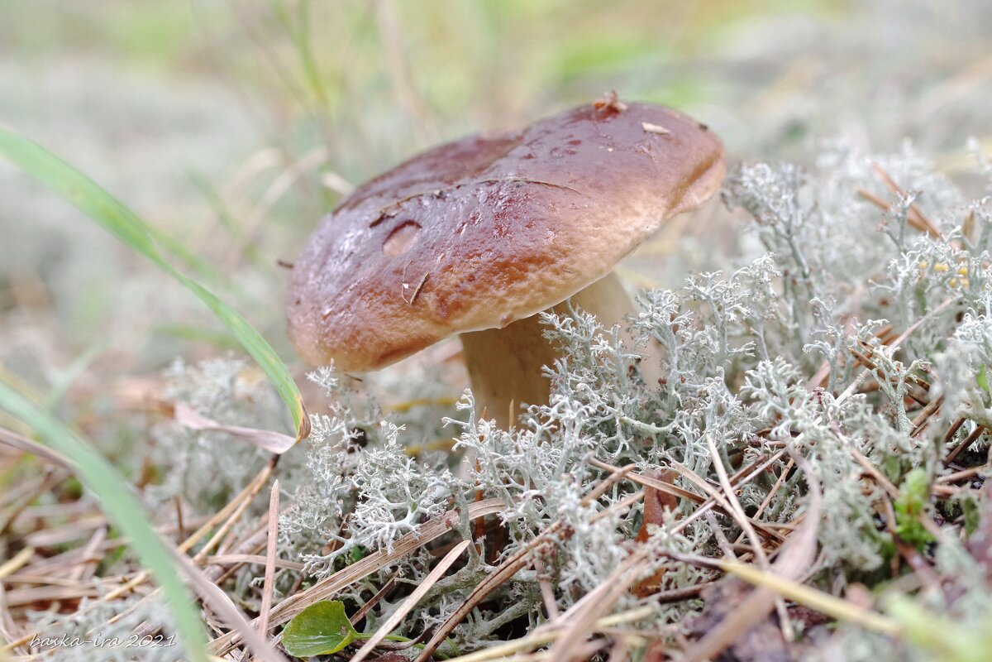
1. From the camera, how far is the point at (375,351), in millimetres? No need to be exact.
~152 millimeters
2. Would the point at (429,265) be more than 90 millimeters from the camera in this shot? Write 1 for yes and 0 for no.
1
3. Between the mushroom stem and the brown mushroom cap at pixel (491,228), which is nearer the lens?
the brown mushroom cap
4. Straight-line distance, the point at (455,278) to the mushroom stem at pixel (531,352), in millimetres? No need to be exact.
~36 millimeters
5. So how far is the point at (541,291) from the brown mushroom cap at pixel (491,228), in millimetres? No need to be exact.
~14 millimeters
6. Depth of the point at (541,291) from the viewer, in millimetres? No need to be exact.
~144 millimeters
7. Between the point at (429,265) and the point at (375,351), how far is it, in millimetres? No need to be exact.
~18 millimeters
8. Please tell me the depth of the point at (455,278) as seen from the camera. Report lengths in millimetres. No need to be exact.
~146 millimeters
